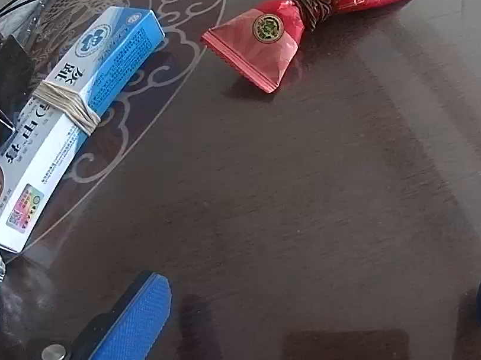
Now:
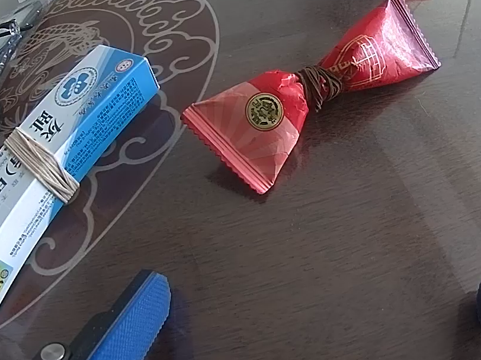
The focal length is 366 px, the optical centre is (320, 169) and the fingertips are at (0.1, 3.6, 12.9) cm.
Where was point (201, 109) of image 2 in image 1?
[217, 32]
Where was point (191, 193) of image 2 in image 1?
[211, 100]
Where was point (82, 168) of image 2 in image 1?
[103, 104]
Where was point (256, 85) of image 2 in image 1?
[260, 9]
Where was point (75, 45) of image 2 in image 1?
[97, 6]
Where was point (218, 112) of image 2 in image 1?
[230, 32]
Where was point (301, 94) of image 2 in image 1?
[297, 15]
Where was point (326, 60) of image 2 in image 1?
out of view
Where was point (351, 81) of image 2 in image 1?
[338, 5]
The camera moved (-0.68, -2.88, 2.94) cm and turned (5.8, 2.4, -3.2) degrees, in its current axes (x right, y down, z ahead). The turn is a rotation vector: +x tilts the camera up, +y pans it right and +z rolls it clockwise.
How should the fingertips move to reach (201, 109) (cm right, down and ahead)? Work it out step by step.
In image 1: (217, 32)
Lens distortion: too large to triangulate
Depth ≈ 13.7 cm
Right of the camera ≈ -4.7 cm
Down from the camera ≈ -2.4 cm
From the fingertips = (right, down, depth) - fingertips = (-4.7, -2.4, 13.7) - (0.1, 3.6, 12.9) = (-4.8, -6.0, 0.8) cm
Between the fingers? no
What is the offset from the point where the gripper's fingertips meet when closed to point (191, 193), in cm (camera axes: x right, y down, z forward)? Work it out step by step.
In image 1: (211, 100)
Lens distortion: too large to triangulate
Depth ≈ 14.0 cm
Right of the camera ≈ -5.2 cm
Down from the camera ≈ 0.9 cm
From the fingertips = (right, down, depth) - fingertips = (-5.2, 0.9, 14.0) - (0.1, 3.6, 12.9) = (-5.3, -2.7, 1.1) cm
Between the fingers? no
